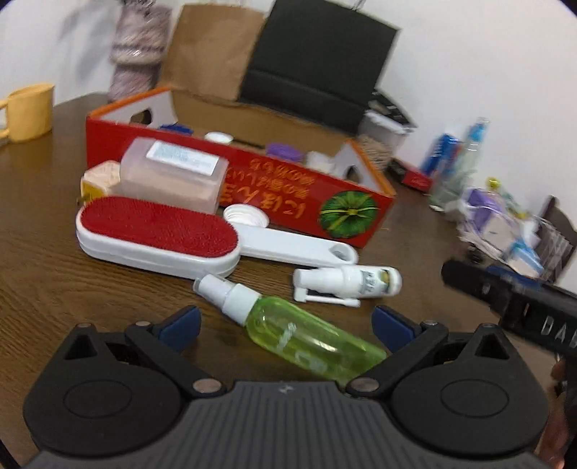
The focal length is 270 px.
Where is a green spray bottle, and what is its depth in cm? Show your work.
Location: (275, 324)
Opposite edges: (273, 352), (297, 306)
Apparent span = √((297 - 273)² + (352 - 306)²) = 52 px
Actual span ≈ 3.0 cm
Depth = focal length × actual span / apparent span = 270 × 3.0 / 52 = 15.6 cm
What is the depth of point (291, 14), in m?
0.38
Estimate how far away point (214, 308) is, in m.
0.17
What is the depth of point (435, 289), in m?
0.28
